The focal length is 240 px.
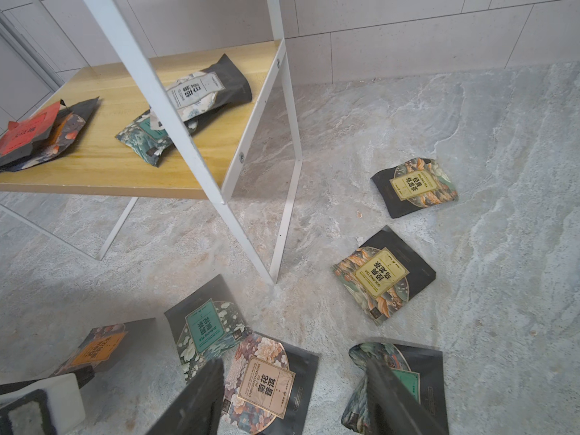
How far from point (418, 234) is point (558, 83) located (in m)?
0.349

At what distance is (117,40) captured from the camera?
0.099 meters

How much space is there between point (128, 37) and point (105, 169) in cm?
14.7

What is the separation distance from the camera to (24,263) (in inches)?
16.35

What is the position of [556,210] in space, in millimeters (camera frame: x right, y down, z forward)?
(305, -7, 273)

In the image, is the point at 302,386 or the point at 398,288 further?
the point at 398,288

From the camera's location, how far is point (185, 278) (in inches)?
13.01

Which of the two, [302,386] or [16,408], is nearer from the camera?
[16,408]

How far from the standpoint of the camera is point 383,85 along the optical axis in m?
0.472

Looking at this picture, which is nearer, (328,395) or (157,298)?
(328,395)

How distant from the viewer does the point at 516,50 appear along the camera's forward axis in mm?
421

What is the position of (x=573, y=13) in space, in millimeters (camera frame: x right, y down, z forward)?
(422, -281, 373)

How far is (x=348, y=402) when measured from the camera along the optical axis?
0.216m

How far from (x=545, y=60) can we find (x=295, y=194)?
1.558 feet

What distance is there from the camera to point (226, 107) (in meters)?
0.222

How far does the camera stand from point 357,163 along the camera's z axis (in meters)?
0.377

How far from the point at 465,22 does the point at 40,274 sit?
31.01 inches

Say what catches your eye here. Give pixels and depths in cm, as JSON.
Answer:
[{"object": "chrysanthemum bag", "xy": [269, 380], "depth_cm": 24.0}, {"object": "white frame leg", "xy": [190, 150], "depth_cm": 13.8}]
